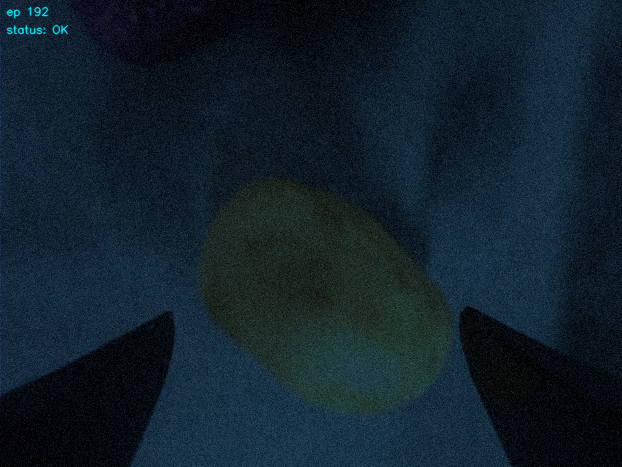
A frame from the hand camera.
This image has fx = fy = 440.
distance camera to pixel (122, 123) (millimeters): 153
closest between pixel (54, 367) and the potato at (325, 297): potato at (325, 297)
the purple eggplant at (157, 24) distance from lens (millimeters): 119
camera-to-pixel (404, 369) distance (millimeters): 132
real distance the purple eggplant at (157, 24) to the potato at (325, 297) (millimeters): 87
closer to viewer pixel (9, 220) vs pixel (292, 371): pixel (292, 371)
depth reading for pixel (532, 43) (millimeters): 175
